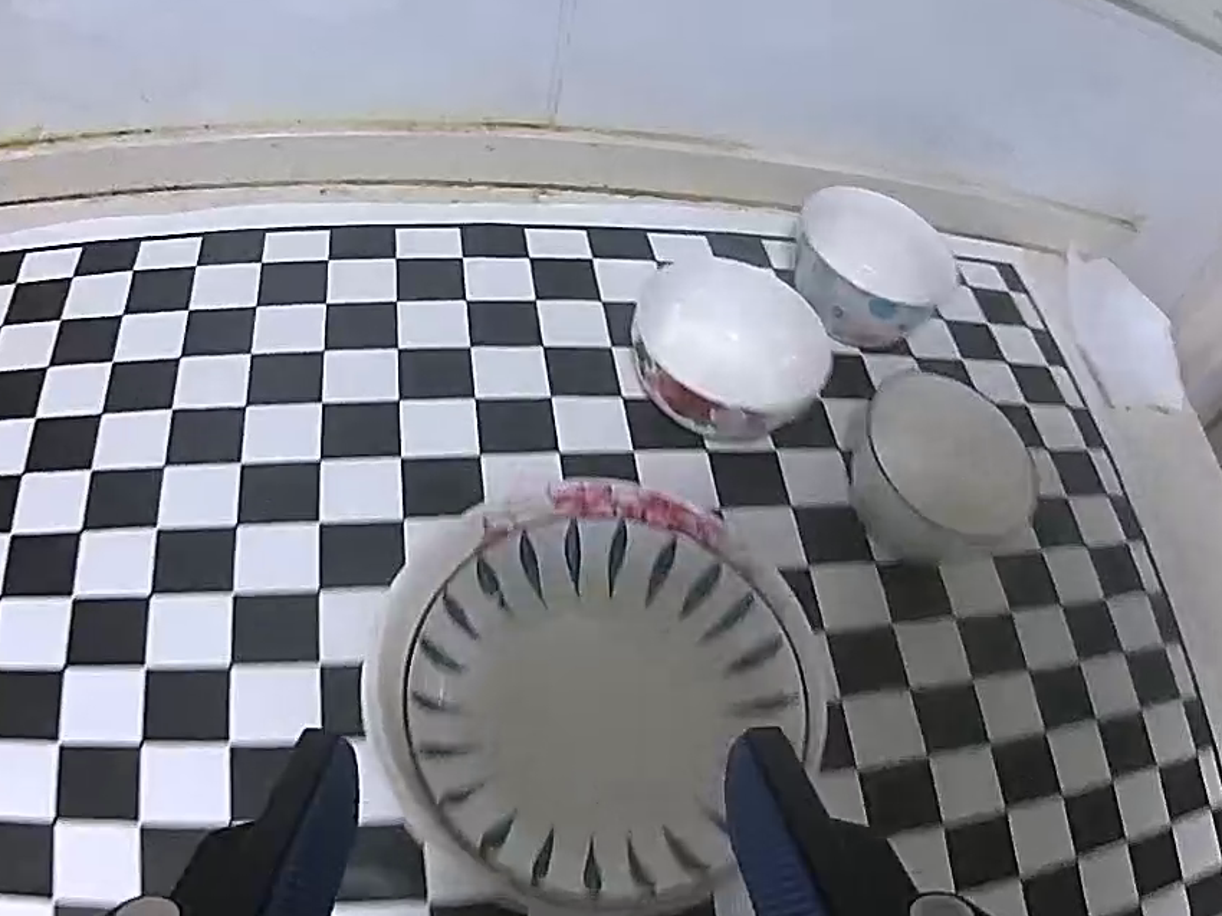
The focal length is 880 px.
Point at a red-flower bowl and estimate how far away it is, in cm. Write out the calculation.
Pixel: (729, 365)
Endpoints: (631, 328), (827, 377)
Apparent size = sqrt((827 - 631)^2 + (377 - 328)^2) = 202 px
Real size: about 11.3 cm
Depth = focal length * real size / apparent size = 880 * 11.3 / 202 = 49.2 cm
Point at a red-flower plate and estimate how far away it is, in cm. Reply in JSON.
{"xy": [631, 506], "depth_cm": 43.0}
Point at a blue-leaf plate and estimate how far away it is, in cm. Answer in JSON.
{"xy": [604, 705], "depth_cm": 40.2}
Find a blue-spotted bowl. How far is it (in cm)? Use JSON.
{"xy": [873, 260], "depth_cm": 53.8}
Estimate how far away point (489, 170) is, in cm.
59.3
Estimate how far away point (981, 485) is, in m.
0.456
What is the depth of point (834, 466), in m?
0.514
